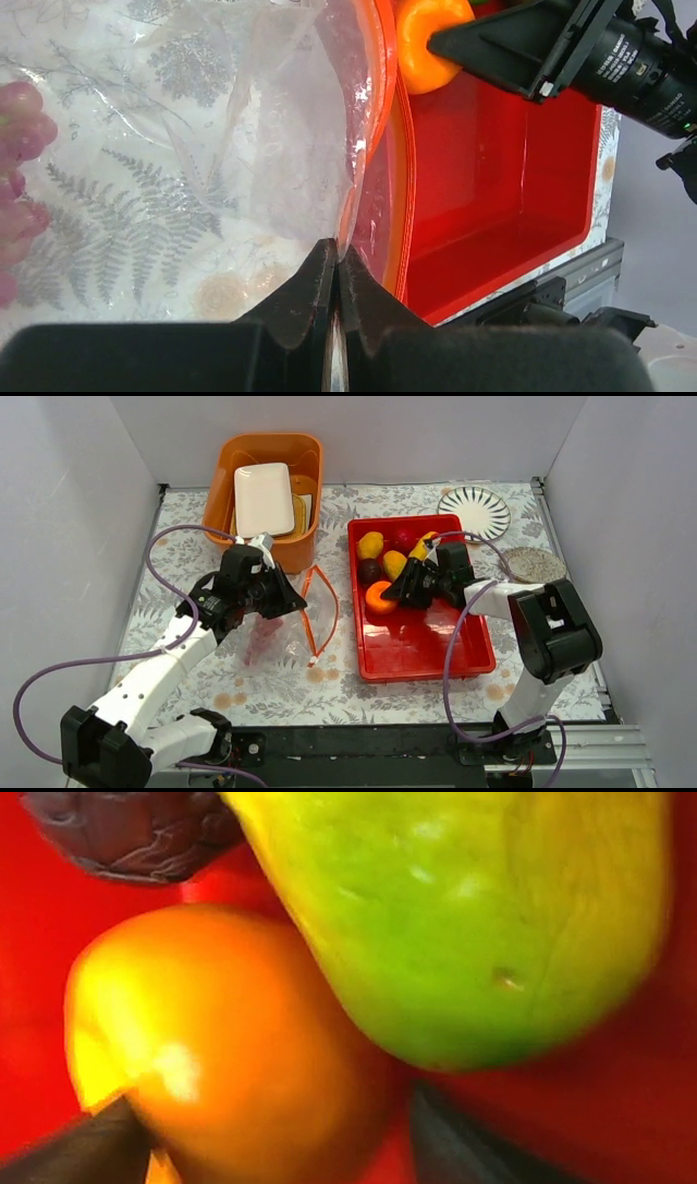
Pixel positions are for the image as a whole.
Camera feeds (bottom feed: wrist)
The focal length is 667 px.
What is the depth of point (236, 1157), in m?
0.117
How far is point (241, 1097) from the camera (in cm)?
11.4
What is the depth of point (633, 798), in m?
0.076
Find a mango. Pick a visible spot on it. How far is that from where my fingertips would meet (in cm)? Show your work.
Where the fingertips would meet: at (281, 1097), depth ≈ 14.9 cm
Mango: at (457, 821), depth ≈ 7.3 cm
Forward = object depth - fingertip depth = 7.3 - 14.9 = -7.6 cm
Right of the fingertips ≈ 2.0 cm
Down from the fingertips ≈ -4.0 cm
Total distance = √(forward² + right² + down²) = √((-7.6)² + 2.0² + (-4.0)²) = 8.8 cm
